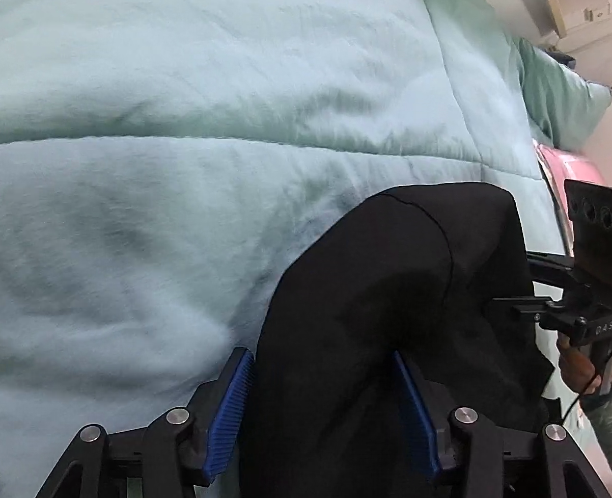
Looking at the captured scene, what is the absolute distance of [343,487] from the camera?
9.4 centimetres

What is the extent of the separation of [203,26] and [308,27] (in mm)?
59

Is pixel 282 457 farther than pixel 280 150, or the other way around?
pixel 280 150

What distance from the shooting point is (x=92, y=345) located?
6.3 cm

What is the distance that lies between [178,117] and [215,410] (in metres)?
0.084

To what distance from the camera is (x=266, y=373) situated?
95 mm

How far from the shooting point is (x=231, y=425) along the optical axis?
0.251 feet

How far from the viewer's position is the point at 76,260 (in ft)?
0.211

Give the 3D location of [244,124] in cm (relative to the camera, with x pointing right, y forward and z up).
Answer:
(-2.1, 10.2, 4.3)

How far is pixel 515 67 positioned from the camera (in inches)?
16.02

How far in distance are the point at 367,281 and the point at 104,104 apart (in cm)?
9.9

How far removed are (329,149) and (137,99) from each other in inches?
3.04

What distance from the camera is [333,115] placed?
0.131 m

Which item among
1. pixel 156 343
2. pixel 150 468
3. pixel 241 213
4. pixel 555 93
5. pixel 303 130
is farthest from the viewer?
pixel 555 93

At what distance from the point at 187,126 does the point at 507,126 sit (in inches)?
16.15

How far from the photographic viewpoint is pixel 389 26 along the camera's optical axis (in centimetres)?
18.1

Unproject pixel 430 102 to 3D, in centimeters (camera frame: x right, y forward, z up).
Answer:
(8.8, 20.0, 10.8)

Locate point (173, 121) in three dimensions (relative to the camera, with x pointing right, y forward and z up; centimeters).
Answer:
(-4.1, 8.6, 4.0)

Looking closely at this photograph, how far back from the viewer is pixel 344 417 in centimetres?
10.0

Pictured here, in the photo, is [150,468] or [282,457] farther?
[282,457]

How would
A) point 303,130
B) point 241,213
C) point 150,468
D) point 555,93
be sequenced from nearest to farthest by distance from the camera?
point 150,468 → point 241,213 → point 303,130 → point 555,93

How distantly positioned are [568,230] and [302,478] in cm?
66.6

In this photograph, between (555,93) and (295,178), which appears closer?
(295,178)
